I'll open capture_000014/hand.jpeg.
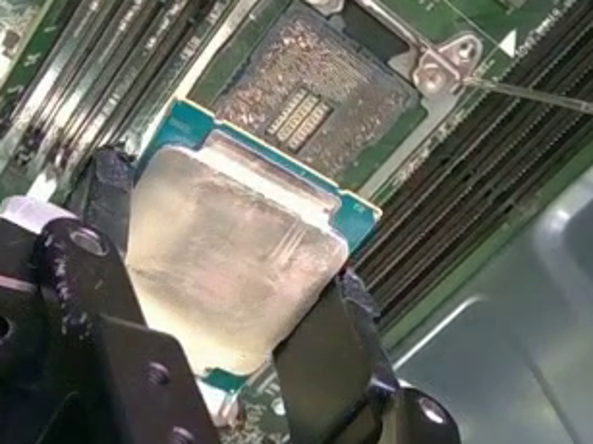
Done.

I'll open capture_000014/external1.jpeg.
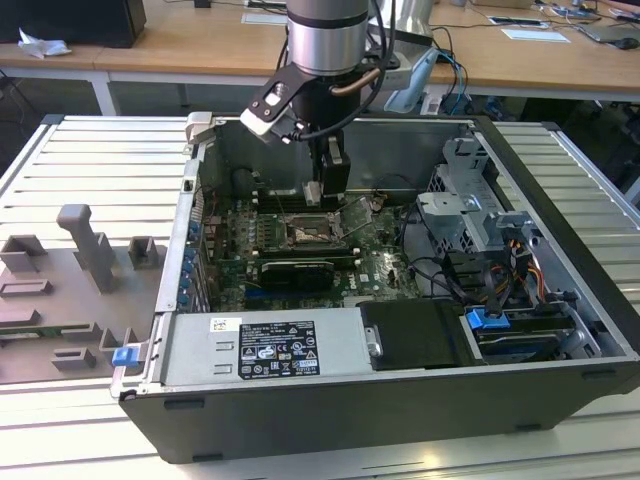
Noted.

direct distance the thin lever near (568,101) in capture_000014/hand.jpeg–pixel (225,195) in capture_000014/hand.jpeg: 15.9cm
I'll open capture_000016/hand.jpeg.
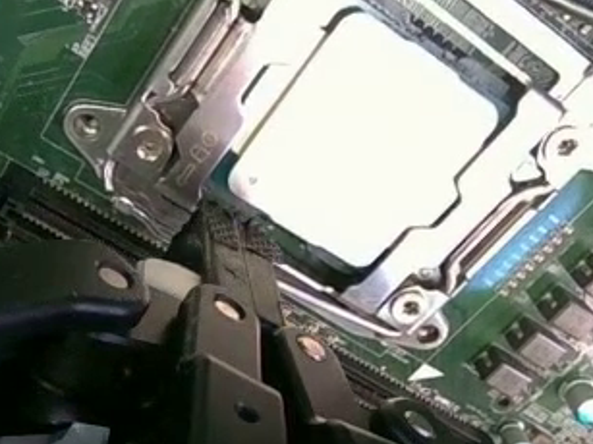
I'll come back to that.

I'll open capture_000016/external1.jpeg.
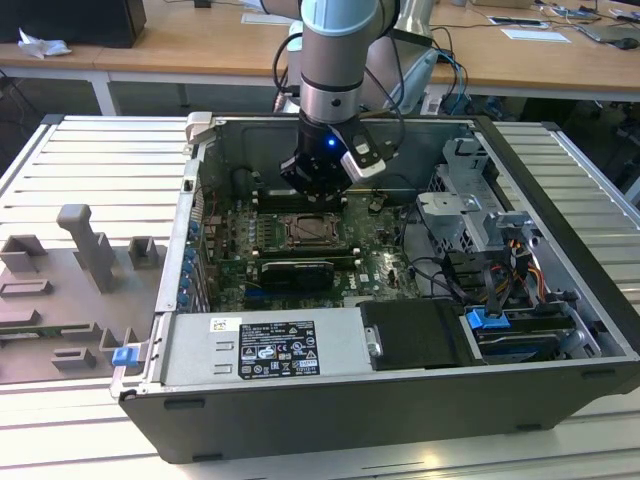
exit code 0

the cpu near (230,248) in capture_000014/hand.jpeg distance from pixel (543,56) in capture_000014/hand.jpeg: 15.1cm
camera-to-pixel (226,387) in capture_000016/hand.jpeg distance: 9.4cm
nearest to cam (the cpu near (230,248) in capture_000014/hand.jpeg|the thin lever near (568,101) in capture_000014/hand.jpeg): The cpu
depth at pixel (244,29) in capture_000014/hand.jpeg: 23.6cm
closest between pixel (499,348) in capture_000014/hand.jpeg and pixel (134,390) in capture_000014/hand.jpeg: Pixel (134,390) in capture_000014/hand.jpeg
